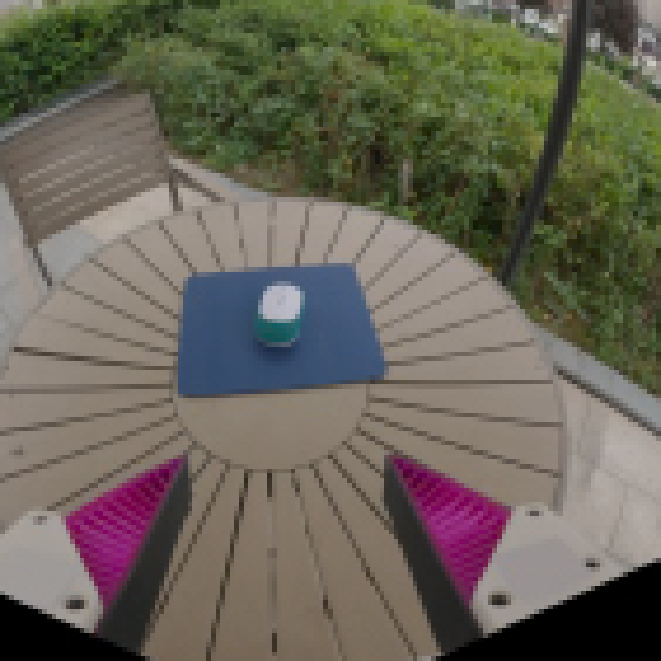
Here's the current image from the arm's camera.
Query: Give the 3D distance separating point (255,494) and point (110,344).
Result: 281 mm
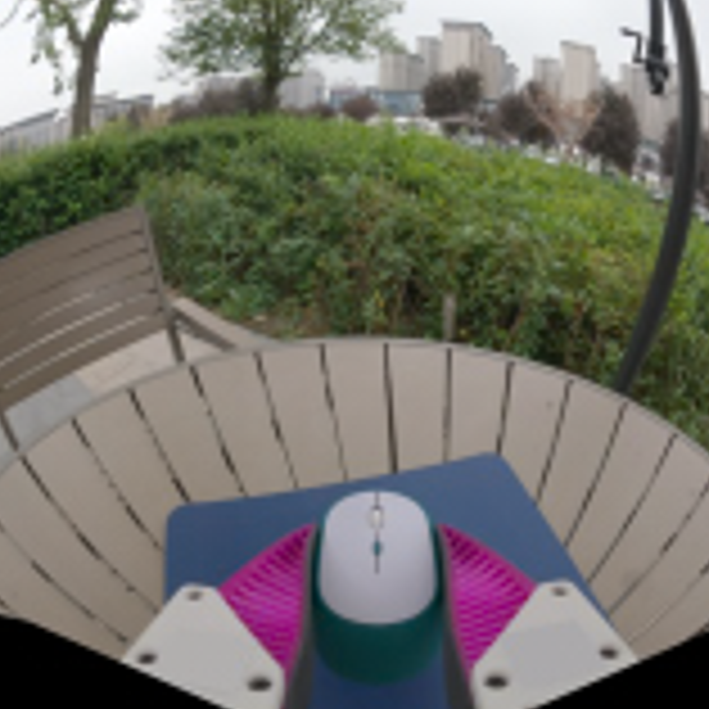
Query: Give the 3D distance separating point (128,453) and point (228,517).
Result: 115 mm
